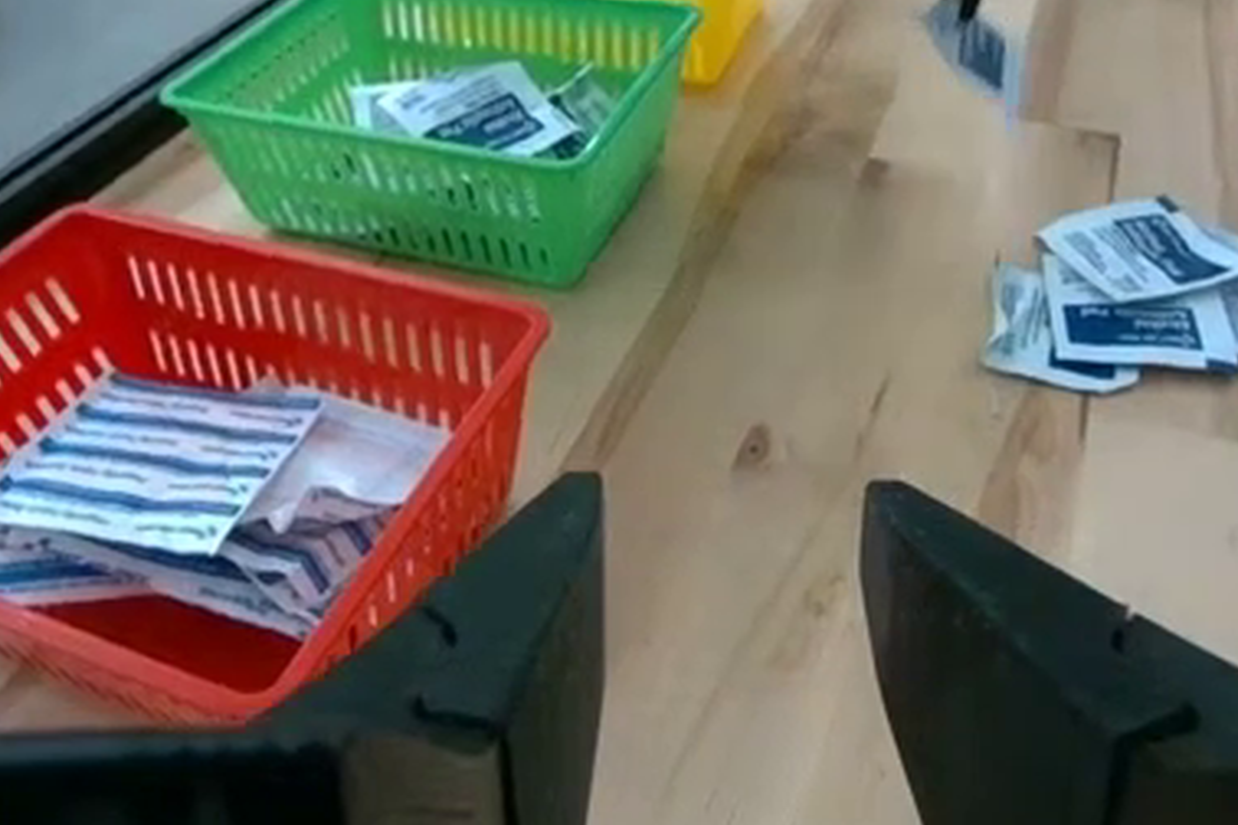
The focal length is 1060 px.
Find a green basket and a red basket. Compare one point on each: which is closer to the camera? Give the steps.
Green basket: at (460, 207), depth ≈ 32.9 cm
Red basket: at (139, 296), depth ≈ 29.8 cm
Comparison: 29.8 < 32.9
Closer: red basket
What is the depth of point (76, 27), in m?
2.519
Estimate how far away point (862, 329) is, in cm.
32.6
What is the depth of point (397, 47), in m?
0.422
